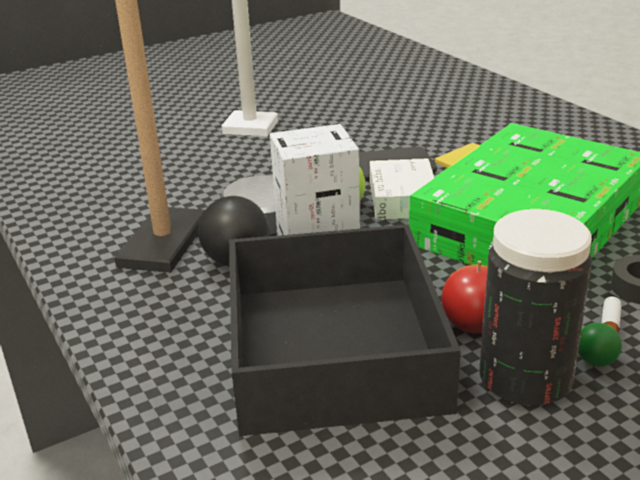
range to the jar at (534,306) (cm):
56.4
point (32,342) depth estimate (cm):
160.0
d(the box at (396,185), the jar at (534,306)) (cm):
34.0
the ball at (599,344) depth (from camera) (cm):
63.2
